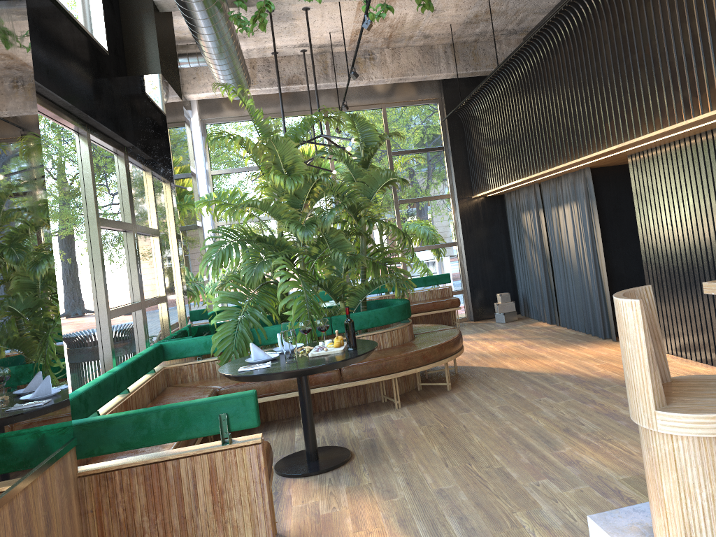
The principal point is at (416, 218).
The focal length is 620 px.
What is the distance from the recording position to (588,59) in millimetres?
6026

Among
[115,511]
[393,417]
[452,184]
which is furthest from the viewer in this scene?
[452,184]

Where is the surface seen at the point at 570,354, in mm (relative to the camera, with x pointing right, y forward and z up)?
(1671, 6740, -1469)

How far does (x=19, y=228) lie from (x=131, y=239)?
10.6ft

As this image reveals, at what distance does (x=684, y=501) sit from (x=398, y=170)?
333 inches

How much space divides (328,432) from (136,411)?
2.44m

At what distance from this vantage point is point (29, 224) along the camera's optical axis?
2.53 m

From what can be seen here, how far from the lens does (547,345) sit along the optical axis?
7.38 meters

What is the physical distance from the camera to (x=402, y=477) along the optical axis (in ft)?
12.6

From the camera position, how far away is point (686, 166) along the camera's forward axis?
5.48 meters

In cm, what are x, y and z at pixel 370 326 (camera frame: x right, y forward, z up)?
(-44, 584, -101)

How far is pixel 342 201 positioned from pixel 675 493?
4.35 m

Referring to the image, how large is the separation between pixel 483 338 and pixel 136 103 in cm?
520

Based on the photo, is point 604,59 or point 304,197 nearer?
point 604,59

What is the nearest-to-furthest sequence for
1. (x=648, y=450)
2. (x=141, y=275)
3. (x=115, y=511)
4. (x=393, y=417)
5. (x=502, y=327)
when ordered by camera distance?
1. (x=648, y=450)
2. (x=115, y=511)
3. (x=393, y=417)
4. (x=141, y=275)
5. (x=502, y=327)

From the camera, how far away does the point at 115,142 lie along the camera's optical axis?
5.31 m

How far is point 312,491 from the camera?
380 centimetres

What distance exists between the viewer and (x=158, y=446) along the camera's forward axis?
11.6ft

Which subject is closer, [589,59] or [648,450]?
[648,450]

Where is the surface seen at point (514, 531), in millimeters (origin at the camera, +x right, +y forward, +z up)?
(466, 2967, -1492)

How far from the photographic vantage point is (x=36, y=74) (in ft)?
11.7

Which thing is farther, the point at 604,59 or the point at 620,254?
the point at 620,254

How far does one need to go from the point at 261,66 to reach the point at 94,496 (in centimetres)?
745
